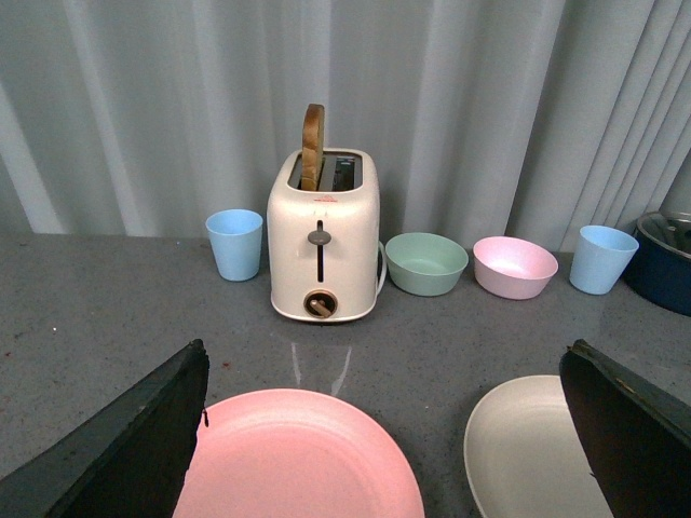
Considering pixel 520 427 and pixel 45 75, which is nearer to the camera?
pixel 520 427

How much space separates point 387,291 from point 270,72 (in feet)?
1.167

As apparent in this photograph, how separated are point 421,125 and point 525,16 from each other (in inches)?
7.18

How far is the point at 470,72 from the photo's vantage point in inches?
23.93

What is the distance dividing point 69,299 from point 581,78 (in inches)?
29.83

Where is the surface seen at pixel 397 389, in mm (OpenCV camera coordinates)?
(57, 133, 465)

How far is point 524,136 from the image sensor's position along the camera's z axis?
0.616 metres

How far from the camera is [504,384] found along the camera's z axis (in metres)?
0.432

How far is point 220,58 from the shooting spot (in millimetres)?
565

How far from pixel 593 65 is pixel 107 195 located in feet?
2.479

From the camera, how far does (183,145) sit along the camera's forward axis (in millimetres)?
660

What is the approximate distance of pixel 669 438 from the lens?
0.233 feet

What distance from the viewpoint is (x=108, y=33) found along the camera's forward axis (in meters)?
0.557

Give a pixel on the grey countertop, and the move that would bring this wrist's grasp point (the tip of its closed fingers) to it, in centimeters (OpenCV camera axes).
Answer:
[108,313], offset (-31.8, 4.1, 45.7)

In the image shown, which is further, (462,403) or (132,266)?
(132,266)

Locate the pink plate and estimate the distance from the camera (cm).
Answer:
(301, 460), 38.9 cm

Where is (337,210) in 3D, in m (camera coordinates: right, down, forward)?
(-0.009, -0.059, 0.466)

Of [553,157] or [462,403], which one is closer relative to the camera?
[462,403]

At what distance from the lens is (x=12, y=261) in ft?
2.170
